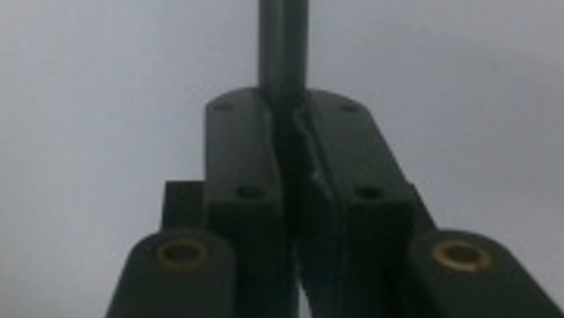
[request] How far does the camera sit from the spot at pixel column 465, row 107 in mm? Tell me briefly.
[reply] 160 mm or so.
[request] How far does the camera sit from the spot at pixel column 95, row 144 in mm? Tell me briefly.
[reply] 165 mm or so.
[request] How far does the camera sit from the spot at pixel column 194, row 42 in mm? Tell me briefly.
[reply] 170 mm or so.
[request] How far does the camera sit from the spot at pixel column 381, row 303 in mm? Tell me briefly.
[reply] 73 mm or so.
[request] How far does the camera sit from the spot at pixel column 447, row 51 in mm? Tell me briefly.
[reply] 164 mm or so.
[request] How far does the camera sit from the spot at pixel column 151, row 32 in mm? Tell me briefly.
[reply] 172 mm or so.
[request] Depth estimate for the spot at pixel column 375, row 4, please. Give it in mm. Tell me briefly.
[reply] About 169 mm from the camera.
